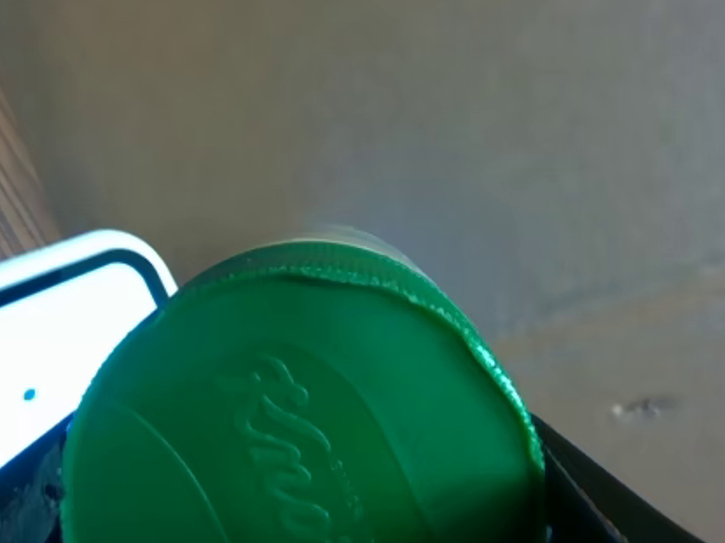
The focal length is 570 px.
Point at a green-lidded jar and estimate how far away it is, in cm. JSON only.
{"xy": [303, 421], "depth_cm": 7.0}
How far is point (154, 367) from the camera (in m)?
0.071
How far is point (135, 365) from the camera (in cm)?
7.1
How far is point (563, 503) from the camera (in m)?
0.070
